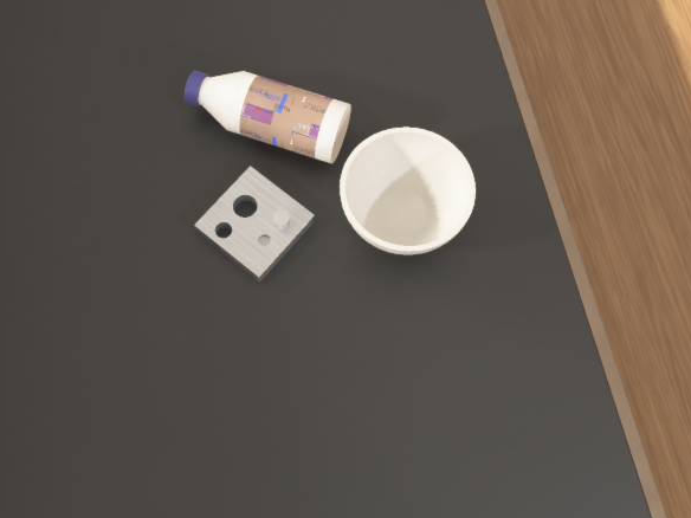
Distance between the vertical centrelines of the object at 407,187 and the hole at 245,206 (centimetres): 14.1 cm
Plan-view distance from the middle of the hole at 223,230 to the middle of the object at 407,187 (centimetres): 16.0 cm
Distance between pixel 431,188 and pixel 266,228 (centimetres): 15.1 cm
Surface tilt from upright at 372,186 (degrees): 44 degrees
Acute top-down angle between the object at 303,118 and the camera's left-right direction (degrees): 19 degrees
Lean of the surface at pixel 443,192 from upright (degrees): 41 degrees
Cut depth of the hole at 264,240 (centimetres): 0.5 cm
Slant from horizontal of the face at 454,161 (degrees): 76 degrees
